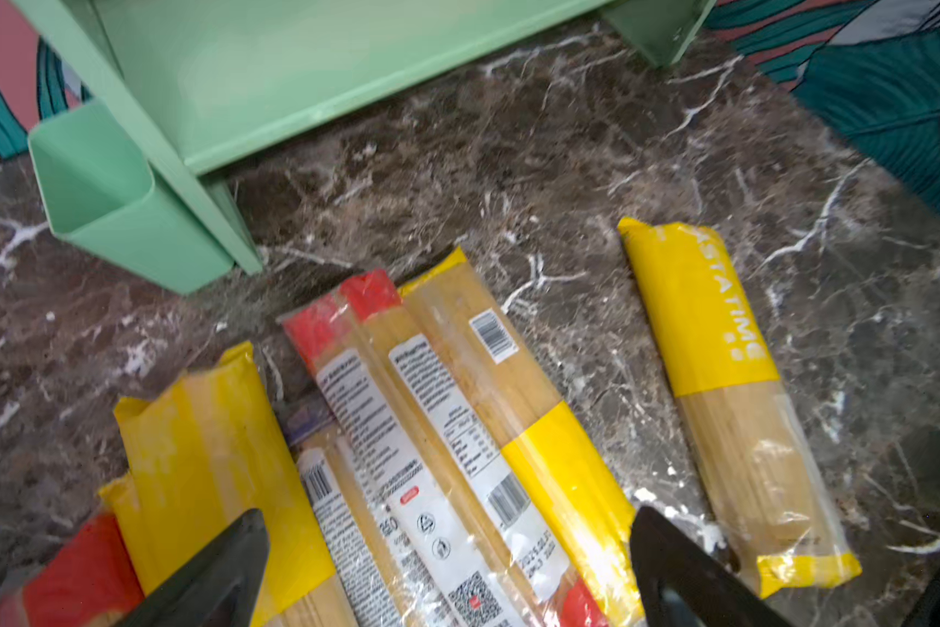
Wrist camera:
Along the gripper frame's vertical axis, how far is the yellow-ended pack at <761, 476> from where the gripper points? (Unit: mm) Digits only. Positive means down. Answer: 120
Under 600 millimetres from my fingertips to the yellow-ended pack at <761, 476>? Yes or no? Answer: yes
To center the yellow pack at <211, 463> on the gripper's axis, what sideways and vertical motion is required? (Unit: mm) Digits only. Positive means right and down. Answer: -140, 86
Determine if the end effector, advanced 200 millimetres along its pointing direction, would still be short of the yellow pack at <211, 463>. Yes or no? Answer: no
